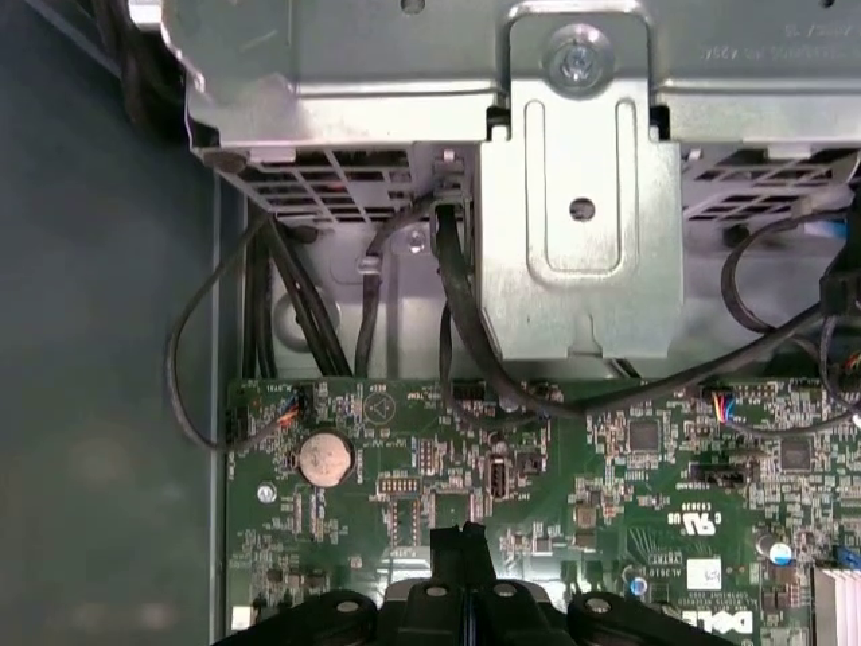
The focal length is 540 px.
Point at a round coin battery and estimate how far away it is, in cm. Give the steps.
Pixel: (324, 460)
Endpoints: (304, 478), (345, 437)
Span in the image = sqrt((345 - 304)**2 + (478 - 437)**2) = 58 px
True span ~ 2.2 cm
Depth = focal length * true span / span in the image = 540 * 2.2 / 58 = 20.5 cm
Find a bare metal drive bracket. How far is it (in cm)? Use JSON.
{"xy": [577, 216], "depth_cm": 12.9}
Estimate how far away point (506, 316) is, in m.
0.127
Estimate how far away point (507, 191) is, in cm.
12.9
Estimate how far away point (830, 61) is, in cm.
12.7
